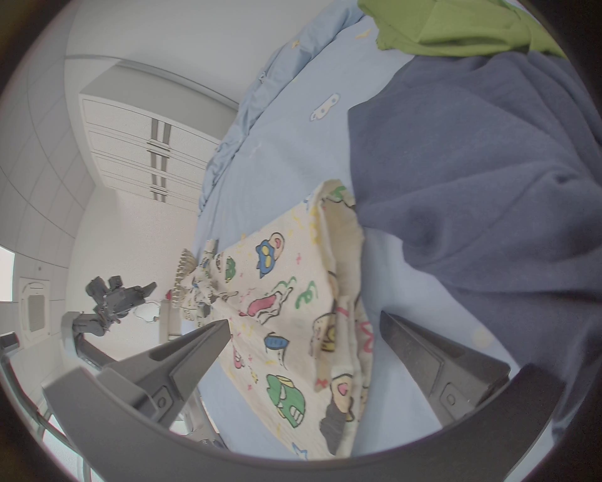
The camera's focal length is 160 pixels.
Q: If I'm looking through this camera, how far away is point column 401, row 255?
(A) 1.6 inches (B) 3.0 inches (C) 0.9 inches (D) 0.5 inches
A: B
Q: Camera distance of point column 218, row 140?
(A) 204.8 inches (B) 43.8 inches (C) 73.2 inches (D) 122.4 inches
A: B
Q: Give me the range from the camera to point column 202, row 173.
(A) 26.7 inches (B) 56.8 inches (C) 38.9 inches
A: B
